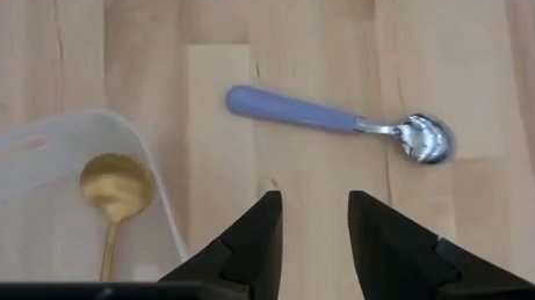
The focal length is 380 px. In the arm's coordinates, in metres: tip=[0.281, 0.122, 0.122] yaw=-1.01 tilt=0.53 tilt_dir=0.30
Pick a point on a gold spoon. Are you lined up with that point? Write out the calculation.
Gold spoon: pixel (113, 195)
Spot straight below the gripper: (270, 200)
Offset right in the image ≈ -0.091 m
Offset up in the image ≈ 0.004 m
Image right, in the arm's axes = (cos(yaw), sin(yaw)) = (cos(-1.01), sin(-1.01)) = (0.532, -0.847)
Image up, in the arm's axes = (-sin(yaw), cos(yaw)) = (0.847, 0.532)
Move = offset right × image right + offset up × image up = -0.091 × (0.532, -0.847) + 0.004 × (0.847, 0.532) = (-0.045, 0.079) m
Target = tip + move = (0.281, 0.122) + (-0.045, 0.079) = (0.236, 0.201) m
Length of the move = √((-0.045)² + 0.079²) = 0.091 m
Lined up (within 0.02 m)? 0.091 ≥ 0.02, so no
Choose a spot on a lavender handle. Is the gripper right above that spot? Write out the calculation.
Lavender handle: pixel (334, 119)
Spot straight below the gripper: (270, 200)
Offset right in the image ≈ 0.042 m
Offset up in the image ≈ 0.054 m
Image right, in the arm's axes = (cos(yaw), sin(yaw)) = (cos(-1.01), sin(-1.01)) = (0.532, -0.847)
Image up, in the arm's axes = (-sin(yaw), cos(yaw)) = (0.847, 0.532)
Move = offset right × image right + offset up × image up = 0.042 × (0.532, -0.847) + 0.054 × (0.847, 0.532) = (0.068, -0.007) m
Target = tip + move = (0.281, 0.122) + (0.068, -0.007) = (0.349, 0.115) m
Length of the move = √(0.068² + (-0.007)²) = 0.068 m
Lined up (within 0.02 m)? 0.068 ≥ 0.02, so no
